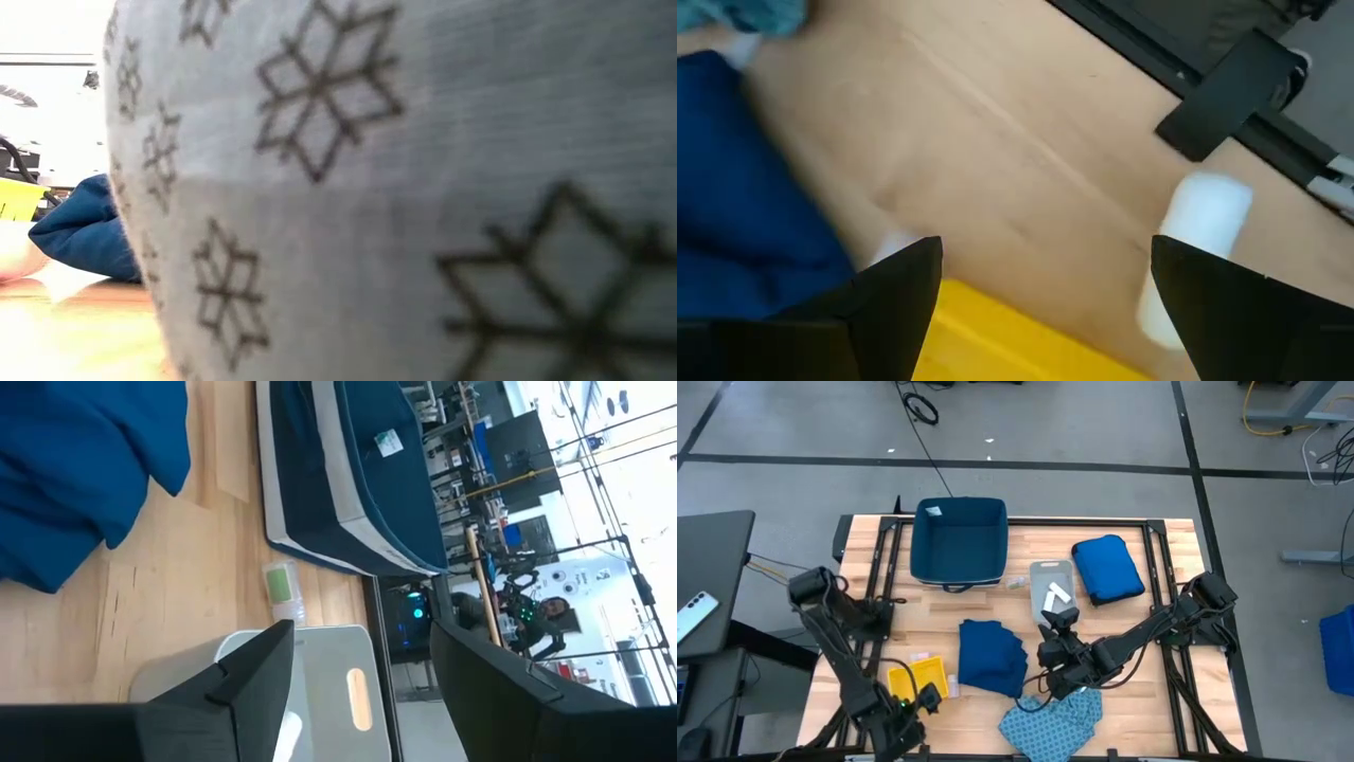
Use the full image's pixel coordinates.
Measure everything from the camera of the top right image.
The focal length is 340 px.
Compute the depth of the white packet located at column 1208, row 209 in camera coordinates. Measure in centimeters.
about 14.9 centimeters

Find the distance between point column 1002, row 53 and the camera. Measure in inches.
about 7.0 inches

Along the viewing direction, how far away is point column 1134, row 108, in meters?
about 0.163 meters

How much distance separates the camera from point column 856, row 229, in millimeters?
about 204 millimeters

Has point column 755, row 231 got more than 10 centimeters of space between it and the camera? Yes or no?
yes

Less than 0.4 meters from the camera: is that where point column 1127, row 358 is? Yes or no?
yes

